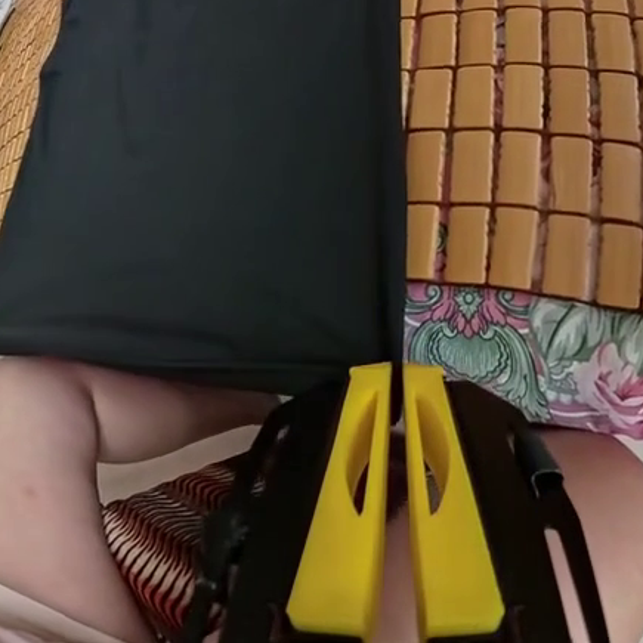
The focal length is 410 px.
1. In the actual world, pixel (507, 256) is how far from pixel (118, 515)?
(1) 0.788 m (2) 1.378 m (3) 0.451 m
(3) 0.451 m
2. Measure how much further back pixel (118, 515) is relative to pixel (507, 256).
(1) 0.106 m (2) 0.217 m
(2) 0.217 m
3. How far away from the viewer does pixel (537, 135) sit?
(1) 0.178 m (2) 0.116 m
(1) 0.178 m
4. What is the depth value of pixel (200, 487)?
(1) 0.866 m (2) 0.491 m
(2) 0.491 m
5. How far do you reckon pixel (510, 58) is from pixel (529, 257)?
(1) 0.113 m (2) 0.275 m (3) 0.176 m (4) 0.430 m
(1) 0.113 m
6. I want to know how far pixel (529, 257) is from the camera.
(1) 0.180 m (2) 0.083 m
(1) 0.180 m
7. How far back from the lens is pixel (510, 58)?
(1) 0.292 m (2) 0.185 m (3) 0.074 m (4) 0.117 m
(2) 0.185 m
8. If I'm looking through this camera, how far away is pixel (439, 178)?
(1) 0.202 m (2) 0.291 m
(1) 0.202 m
